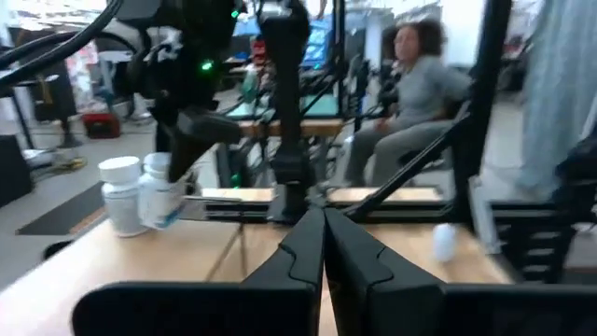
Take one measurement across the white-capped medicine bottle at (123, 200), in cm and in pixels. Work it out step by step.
True span ~ 9.9 cm
Edge pixels: (118, 158), (128, 237)
Apparent span = sqrt((128 - 118)**2 + (237 - 158)**2) = 80 px
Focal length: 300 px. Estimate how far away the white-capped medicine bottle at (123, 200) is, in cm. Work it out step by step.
Depth = focal length * true span / apparent span = 300 * 9.9 / 80 = 37.1 cm
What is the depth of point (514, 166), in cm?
331.9
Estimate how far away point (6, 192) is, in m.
2.608
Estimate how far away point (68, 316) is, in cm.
26.9
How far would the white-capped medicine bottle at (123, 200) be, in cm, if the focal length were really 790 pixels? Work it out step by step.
Depth = focal length * true span / apparent span = 790 * 9.9 / 80 = 97.8 cm
